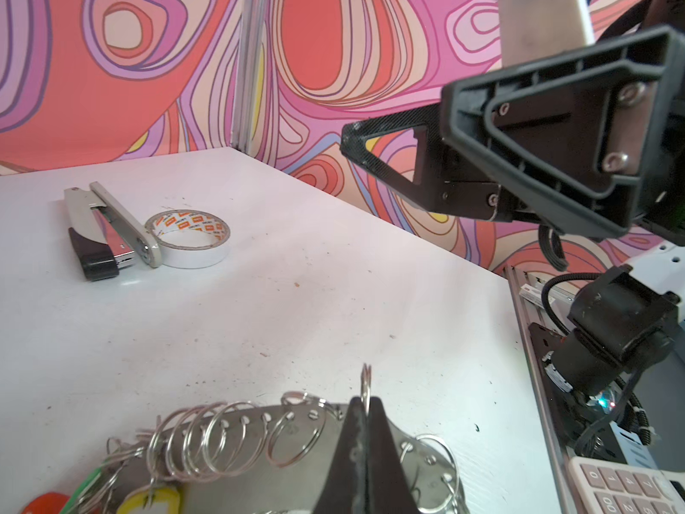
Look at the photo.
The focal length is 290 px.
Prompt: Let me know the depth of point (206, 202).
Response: 47.8 cm.

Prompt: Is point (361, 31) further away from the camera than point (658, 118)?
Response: Yep.

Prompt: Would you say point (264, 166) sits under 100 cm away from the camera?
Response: Yep.

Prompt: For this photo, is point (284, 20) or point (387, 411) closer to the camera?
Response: Point (387, 411).

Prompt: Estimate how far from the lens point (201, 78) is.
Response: 61.8 cm.

